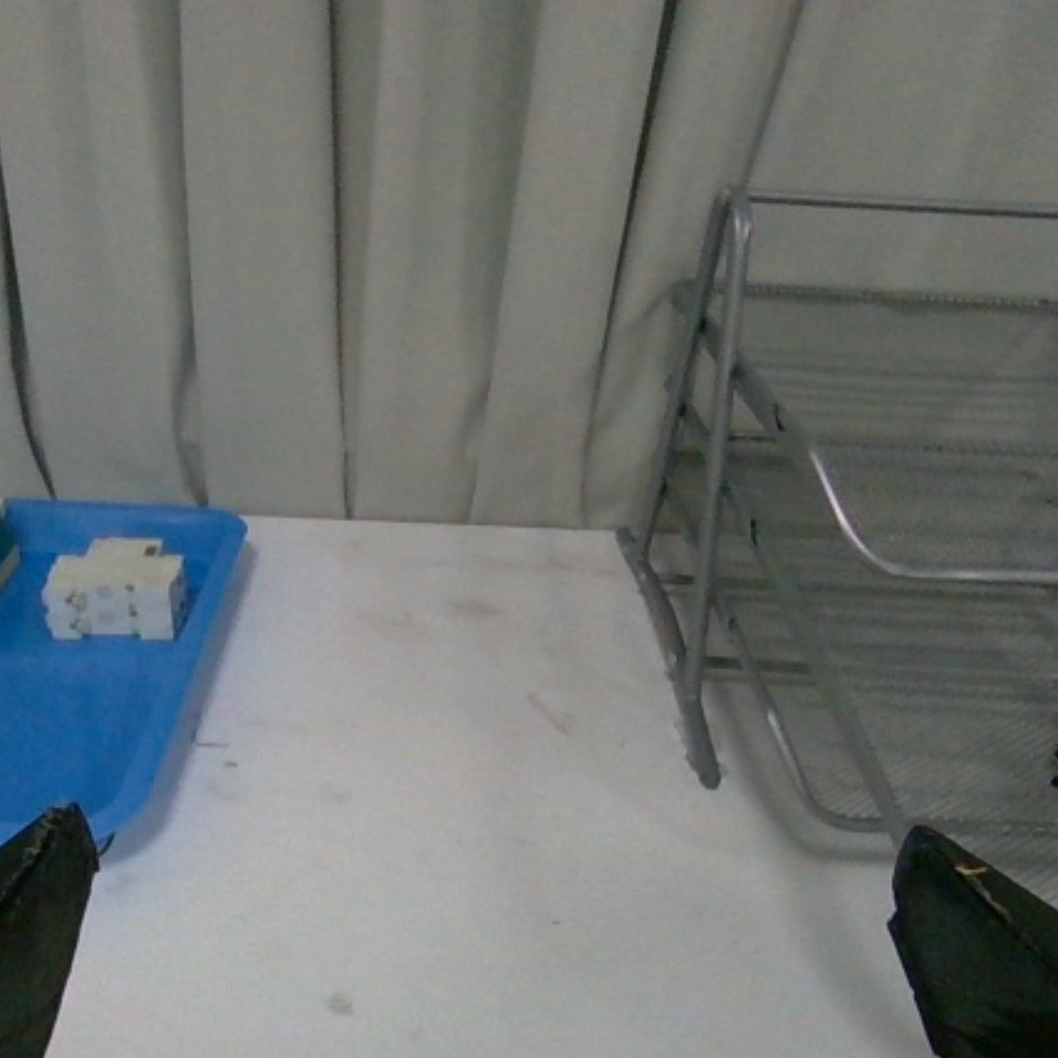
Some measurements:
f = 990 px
Input: What would you say the width of the white terminal block at 122,588 is? Use inches.
Output: ~3.2 inches
Input: Determine whether the rack or the white terminal block at 122,588 is closer to the camera.
Output: the rack
